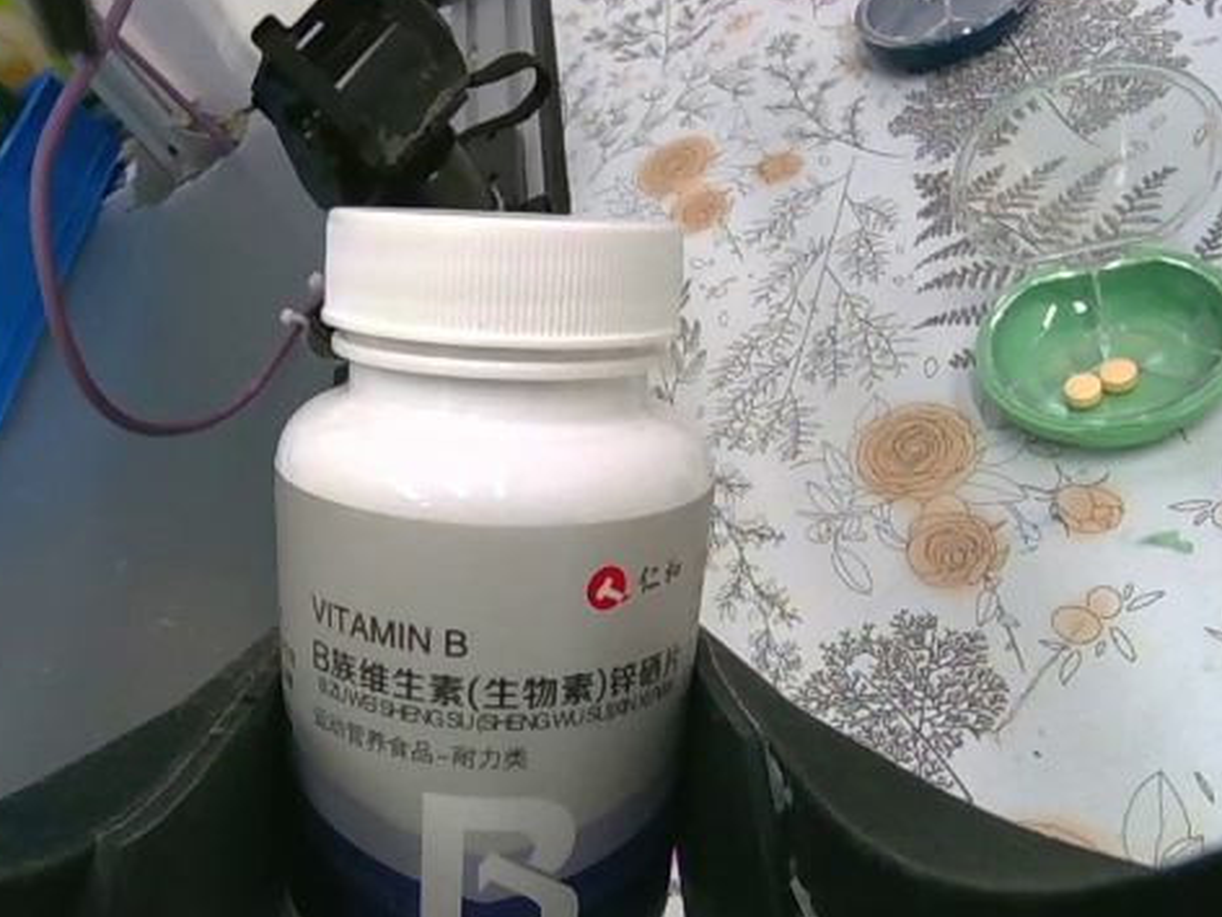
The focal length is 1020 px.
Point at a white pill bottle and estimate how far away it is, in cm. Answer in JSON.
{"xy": [495, 503], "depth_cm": 9.6}
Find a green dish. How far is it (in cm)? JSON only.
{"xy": [1163, 309], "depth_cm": 31.5}
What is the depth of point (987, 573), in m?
0.30
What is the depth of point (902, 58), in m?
0.44
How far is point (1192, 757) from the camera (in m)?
0.25
